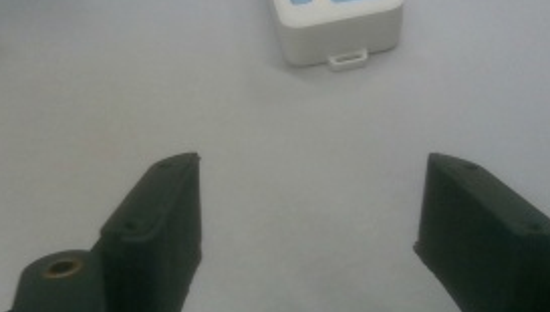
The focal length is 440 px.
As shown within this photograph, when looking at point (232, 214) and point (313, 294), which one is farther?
point (232, 214)

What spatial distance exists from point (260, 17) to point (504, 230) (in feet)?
0.846

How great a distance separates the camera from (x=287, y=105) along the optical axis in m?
0.240

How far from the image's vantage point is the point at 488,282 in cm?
7.6

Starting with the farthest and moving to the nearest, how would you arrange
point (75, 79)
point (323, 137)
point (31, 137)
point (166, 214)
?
point (75, 79), point (31, 137), point (323, 137), point (166, 214)

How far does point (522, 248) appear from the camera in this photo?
69mm

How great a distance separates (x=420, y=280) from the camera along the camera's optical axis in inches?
6.62

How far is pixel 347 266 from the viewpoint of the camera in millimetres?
175

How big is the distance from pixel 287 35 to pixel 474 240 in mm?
187

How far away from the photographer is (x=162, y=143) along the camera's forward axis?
0.233 meters

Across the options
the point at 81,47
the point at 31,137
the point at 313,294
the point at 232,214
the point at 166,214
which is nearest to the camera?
the point at 166,214

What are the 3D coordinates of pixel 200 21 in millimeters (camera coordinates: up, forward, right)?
(95, 308, -53)

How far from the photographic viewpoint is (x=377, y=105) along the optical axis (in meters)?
0.232

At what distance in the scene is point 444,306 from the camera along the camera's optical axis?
0.161 m

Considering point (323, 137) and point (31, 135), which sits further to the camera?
point (31, 135)

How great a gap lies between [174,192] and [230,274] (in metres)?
0.106

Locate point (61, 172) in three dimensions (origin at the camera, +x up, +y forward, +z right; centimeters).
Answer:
(-0.8, 22.8, -11.2)

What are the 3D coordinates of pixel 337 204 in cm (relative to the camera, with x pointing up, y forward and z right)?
(-2.1, 19.5, 2.8)

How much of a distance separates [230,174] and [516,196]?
149 mm

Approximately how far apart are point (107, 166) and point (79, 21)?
0.521 ft

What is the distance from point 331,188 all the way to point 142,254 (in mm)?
141

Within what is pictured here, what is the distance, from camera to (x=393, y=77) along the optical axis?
245 mm
